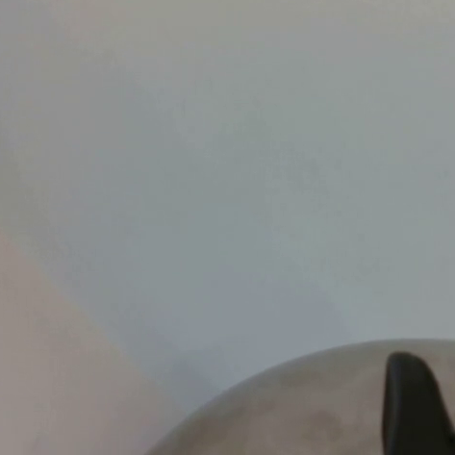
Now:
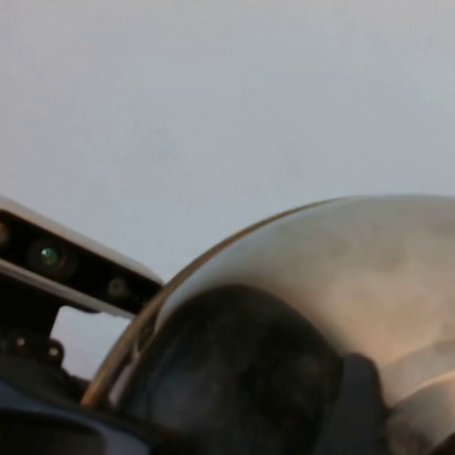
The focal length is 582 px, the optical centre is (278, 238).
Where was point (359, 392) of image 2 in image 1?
on the gripper
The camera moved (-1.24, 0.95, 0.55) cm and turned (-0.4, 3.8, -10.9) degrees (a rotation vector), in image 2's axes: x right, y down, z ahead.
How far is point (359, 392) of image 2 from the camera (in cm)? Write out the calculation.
Match in image 1: it moves with the camera, so can't triangulate
Estimated depth ≈ 9.6 cm
